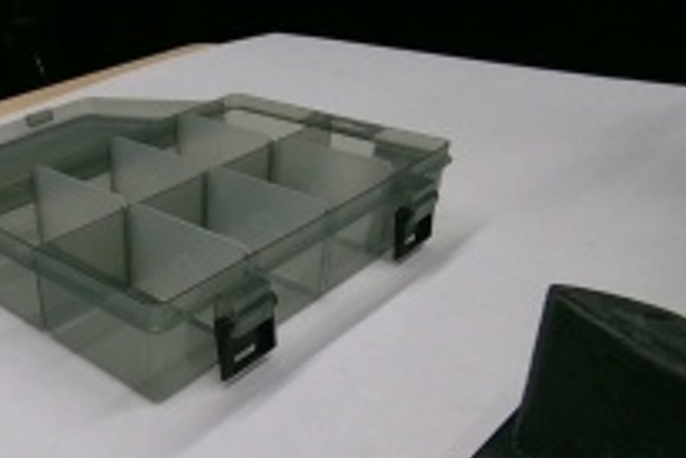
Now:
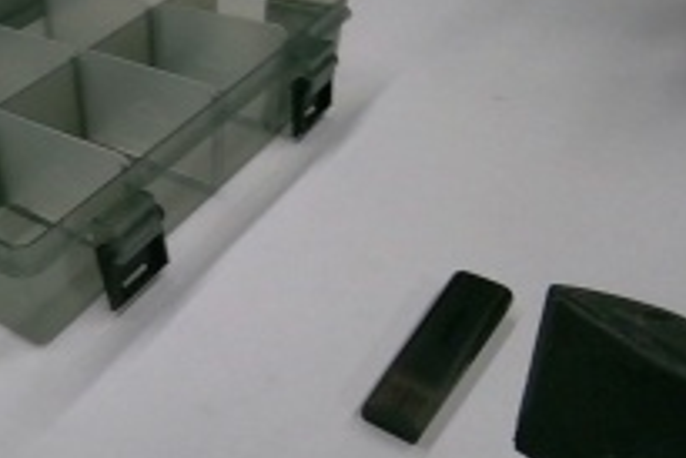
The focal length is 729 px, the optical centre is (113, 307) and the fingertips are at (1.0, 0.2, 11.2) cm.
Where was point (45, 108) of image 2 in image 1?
[175, 211]
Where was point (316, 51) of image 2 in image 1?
[419, 186]
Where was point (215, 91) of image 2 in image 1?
[329, 206]
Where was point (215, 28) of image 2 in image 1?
[328, 161]
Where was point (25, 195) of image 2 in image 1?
[149, 282]
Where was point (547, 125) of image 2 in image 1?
[638, 270]
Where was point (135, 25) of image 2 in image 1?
[258, 154]
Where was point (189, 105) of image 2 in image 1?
[304, 216]
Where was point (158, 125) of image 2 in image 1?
[273, 234]
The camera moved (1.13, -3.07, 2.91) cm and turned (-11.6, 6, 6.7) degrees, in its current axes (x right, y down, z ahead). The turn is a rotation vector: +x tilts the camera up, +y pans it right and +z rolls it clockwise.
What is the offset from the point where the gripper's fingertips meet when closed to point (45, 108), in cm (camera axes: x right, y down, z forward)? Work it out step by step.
Match in image 1: (175, 211)
Lens distortion: small
With the camera's turn undone = (175, 211) rotated by (11.6, -6, -6.7) degrees = (78, 53)
Shift in y = 53 − 108 = -55 px
Pixels from centre = 53 − 307 = -254 px
Depth = (focal length × move down − pixels from centre × move ahead) / shift = (729 × (-3.07) − (-254) × 2.91) / (-55) = (-2238.03 − (-739.14)) / (-55) = -1498.89 / (-55) = 27.3 cm
Right of the camera = (x − centre x) × depth / focal length = (45 − 113) × 27.3 / 729 = -2.5 cm
Down from the camera = (y − centre y) × depth / focal length = (108 − 307) × 27.3 / 729 = -7.5 cm
Offset = (right, down, depth) − fingertips = (-2.5, -7.5, 27.3) − (1.0, 0.2, 11.2) = (-3.5, -7.7, 16.1) cm
Between the fingers? no
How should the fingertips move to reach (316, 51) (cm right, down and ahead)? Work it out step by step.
Match in image 1: (419, 186)
Lens distortion: small
With the camera's turn undone = (419, 186) rotated by (11.6, -6, -6.7) degrees = (323, 3)
Shift in y = 3 − 51 = -48 px
Pixels from centre = 3 − 307 = -304 px
Depth = (focal length × move down − pixels from centre × move ahead) / shift = (729 × (-3.07) − (-304) × 2.91) / (-48) = (-2238.03 − (-884.64)) / (-48) = -1353.39 / (-48) = 28.2 cm
Right of the camera = (x − centre x) × depth / focal length = (316 − 113) × 28.2 / 729 = 7.9 cm
Down from the camera = (y − centre y) × depth / focal length = (51 − 307) × 28.2 / 729 = -9.9 cm
Offset = (right, down, depth) − fingertips = (7.9, -9.9, 28.2) − (1.0, 0.2, 11.2) = (6.9, -10.1, 17.0) cm
Between the fingers? no
